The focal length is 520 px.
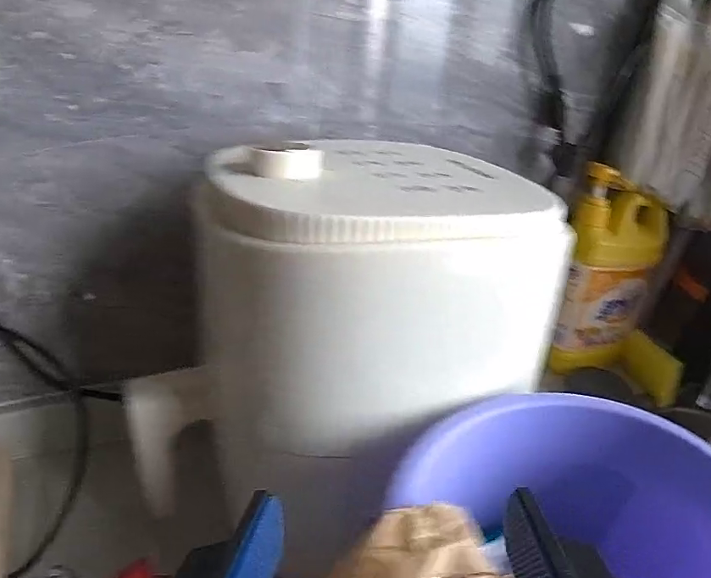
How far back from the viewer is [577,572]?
0.075 metres

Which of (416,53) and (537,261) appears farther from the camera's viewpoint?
(416,53)

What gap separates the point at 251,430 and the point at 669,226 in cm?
55.8

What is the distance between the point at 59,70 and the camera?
309 mm

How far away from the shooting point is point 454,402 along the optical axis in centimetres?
25.5

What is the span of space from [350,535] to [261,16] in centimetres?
36.5

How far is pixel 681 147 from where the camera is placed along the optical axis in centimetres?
47.2

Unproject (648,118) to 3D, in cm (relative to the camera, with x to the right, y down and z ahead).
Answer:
(30.0, -19.1, 46.6)

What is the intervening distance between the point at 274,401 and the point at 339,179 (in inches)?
4.58

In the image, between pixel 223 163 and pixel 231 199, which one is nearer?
pixel 231 199

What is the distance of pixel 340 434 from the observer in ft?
0.800

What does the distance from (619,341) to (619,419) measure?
36.2 centimetres

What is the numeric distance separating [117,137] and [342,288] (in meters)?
0.249

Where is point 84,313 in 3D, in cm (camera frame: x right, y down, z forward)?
(-22.5, 1.3, 39.2)

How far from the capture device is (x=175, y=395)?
30.1cm

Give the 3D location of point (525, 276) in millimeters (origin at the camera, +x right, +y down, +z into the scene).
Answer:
(84, -8, 249)

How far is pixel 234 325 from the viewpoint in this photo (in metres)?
0.243

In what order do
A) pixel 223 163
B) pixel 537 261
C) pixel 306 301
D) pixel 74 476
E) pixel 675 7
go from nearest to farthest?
pixel 306 301, pixel 537 261, pixel 223 163, pixel 74 476, pixel 675 7

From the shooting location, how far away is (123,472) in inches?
15.54

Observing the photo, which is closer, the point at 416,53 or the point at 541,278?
the point at 541,278

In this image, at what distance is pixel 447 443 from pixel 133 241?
29.4 centimetres

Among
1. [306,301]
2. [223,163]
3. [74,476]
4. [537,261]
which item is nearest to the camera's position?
[306,301]

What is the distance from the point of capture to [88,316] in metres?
0.394
